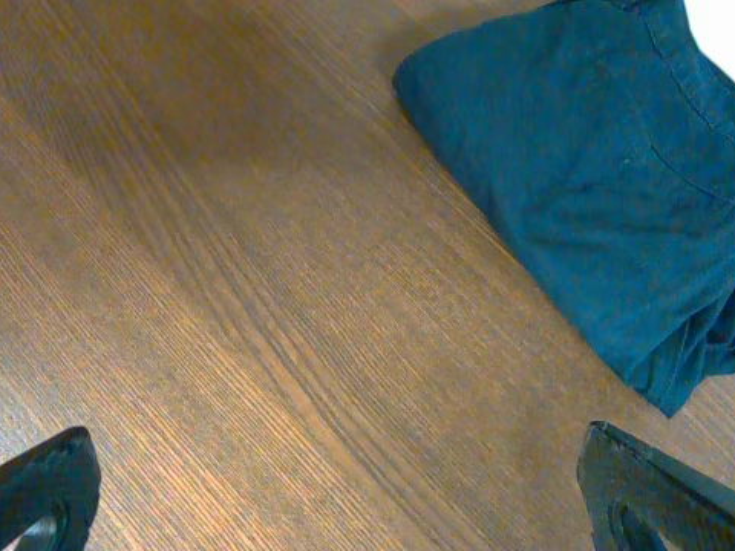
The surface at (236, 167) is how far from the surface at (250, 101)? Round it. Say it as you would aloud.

six centimetres

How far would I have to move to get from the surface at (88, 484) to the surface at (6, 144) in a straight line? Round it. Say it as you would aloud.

thirty centimetres

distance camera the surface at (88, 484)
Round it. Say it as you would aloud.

nine centimetres

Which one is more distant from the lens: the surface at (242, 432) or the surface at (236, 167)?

the surface at (236, 167)

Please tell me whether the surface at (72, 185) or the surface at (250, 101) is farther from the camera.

the surface at (250, 101)

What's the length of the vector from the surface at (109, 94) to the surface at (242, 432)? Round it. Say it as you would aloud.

twenty-four centimetres

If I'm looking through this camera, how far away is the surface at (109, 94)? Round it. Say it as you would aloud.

thirty-three centimetres

